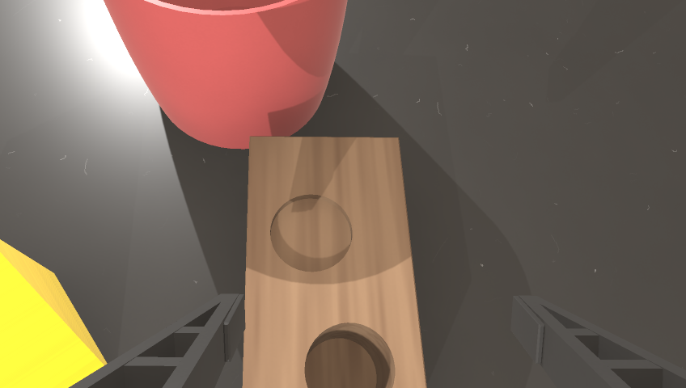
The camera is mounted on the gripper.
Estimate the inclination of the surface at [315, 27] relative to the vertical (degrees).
0
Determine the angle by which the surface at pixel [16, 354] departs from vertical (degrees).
41
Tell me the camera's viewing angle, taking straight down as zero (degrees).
25
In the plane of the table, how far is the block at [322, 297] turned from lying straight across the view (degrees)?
87
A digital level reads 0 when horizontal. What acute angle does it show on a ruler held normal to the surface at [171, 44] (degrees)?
0
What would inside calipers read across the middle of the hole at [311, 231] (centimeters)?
3.0
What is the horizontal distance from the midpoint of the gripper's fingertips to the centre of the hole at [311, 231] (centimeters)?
3.9
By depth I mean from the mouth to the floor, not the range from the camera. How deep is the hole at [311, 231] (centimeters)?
0.4
